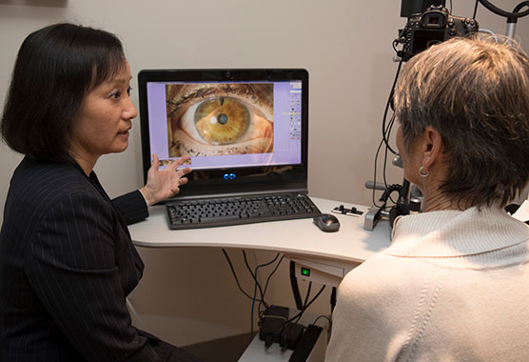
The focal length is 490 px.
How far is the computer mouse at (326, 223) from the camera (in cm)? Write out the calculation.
Endpoints: (313, 223), (340, 223)
Real size ≈ 8.6 cm
Size in the image = 340 − 313 = 27 px
Depth = focal length × real size ÷ size in the image = 490 × 8.6 ÷ 27 = 156.1 cm
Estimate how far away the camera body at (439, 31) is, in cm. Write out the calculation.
Endpoints: (395, 57), (478, 23)
Real size ≈ 26.8 cm
Size in the image = √((478 − 395)² + (57 − 23)²) = 90 px
Depth = focal length × real size ÷ size in the image = 490 × 26.8 ÷ 90 = 145.9 cm
